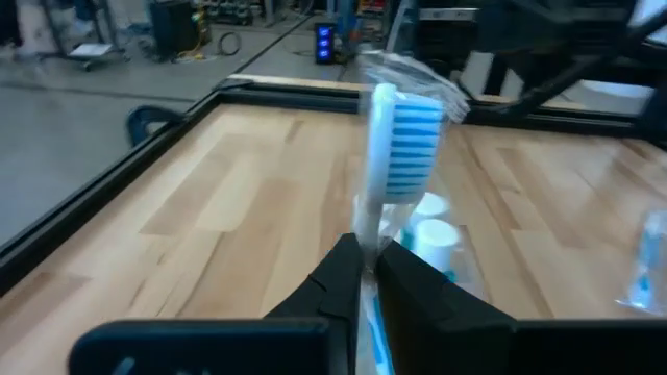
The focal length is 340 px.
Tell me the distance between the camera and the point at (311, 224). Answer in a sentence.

Its depth is about 12.9 inches.

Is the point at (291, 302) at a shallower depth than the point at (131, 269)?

Yes

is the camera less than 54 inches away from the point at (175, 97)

No

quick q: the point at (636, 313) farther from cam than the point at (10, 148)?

No

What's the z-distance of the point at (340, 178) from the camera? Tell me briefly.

Close to 15.7 inches.

